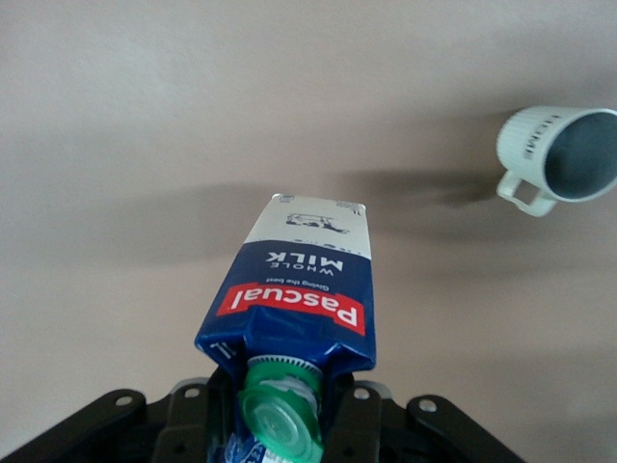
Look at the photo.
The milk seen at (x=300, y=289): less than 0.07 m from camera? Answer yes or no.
No
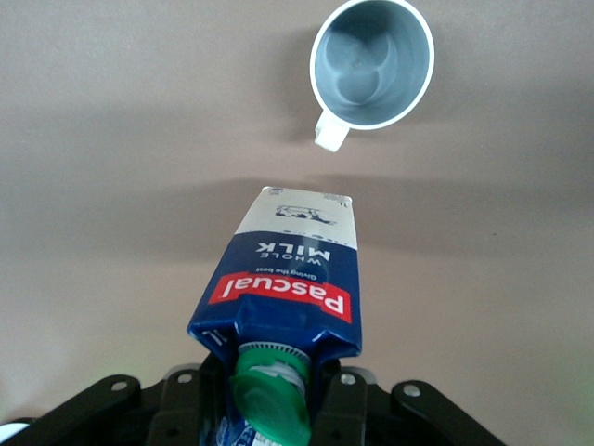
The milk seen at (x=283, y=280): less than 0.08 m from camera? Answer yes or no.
No
